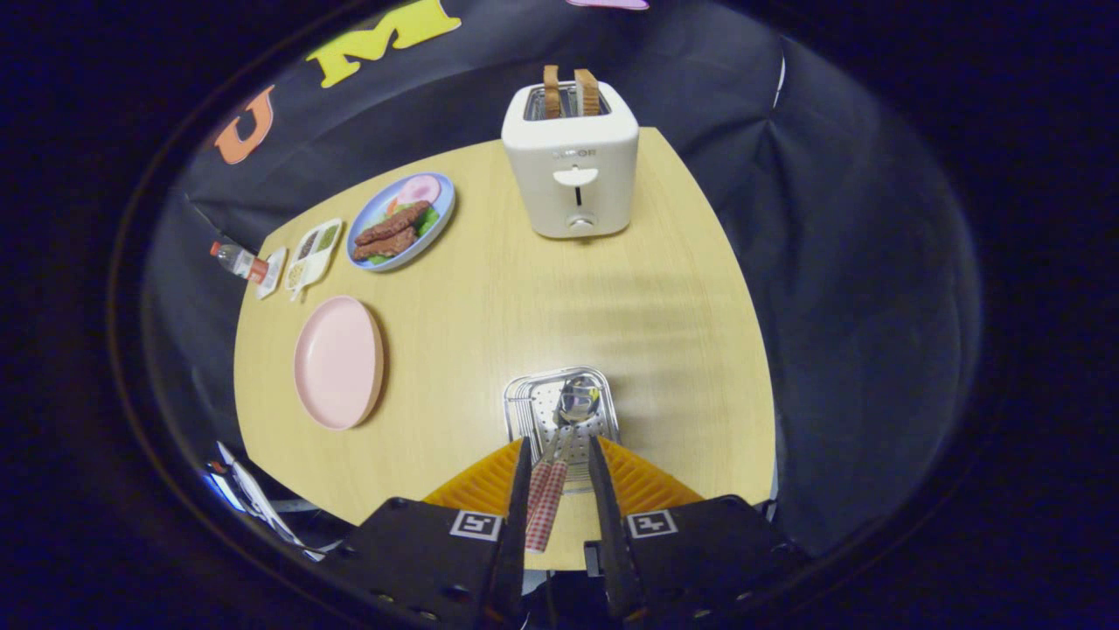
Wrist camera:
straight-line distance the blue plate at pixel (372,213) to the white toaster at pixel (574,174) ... 400 mm
